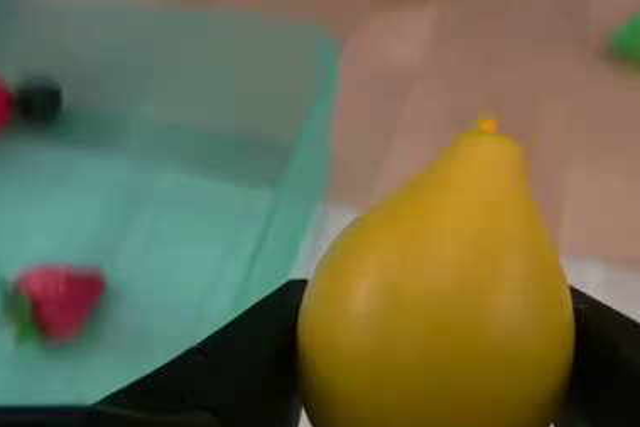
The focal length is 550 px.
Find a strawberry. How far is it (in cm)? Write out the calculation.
Position in the image: (53, 294)
Edge pixels: (50, 265), (50, 341)
Size in pixels = 341 − 265 = 76 px
Physical size ≈ 3.0 cm
Distance = focal length × physical size ÷ size in pixels = 550 × 3.0 ÷ 76 = 21.7 cm
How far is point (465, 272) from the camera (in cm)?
7.6
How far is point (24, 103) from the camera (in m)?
0.286
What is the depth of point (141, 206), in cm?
27.1
